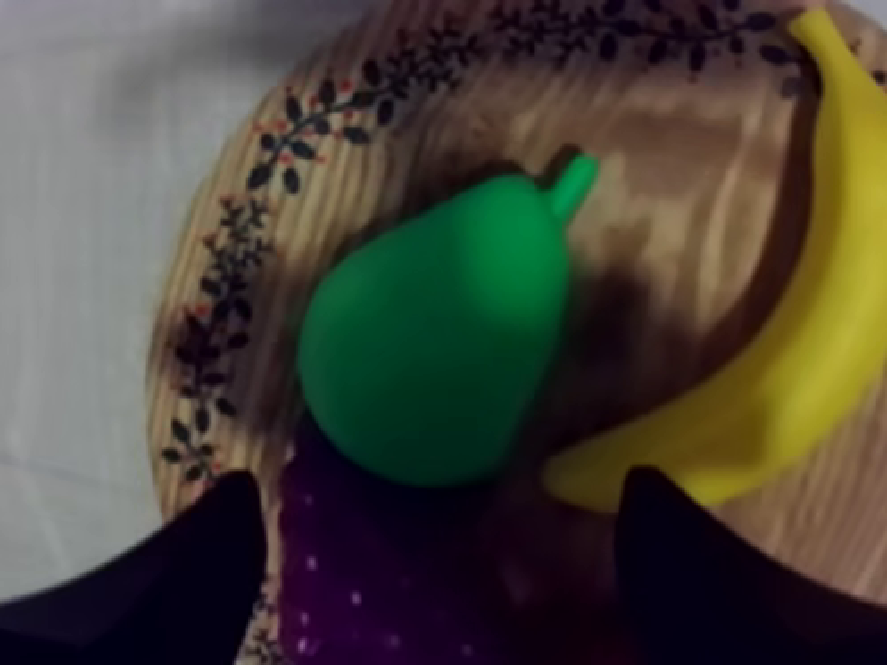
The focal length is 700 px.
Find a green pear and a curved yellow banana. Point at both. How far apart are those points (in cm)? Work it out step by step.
Green pear: pixel (429, 348), depth ≈ 15.6 cm
Curved yellow banana: pixel (821, 339), depth ≈ 15.3 cm
Difference in the image plane ≈ 9.5 cm
Depth difference = 15.6 − 15.3 = 0.3 cm
Straight-line distance = √(difference in the image plane² + depth difference²) = √(9.5² + 0.3²) = 9.5 cm
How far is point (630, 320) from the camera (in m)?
0.20
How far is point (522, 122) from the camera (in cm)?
18.2
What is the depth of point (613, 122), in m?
0.18
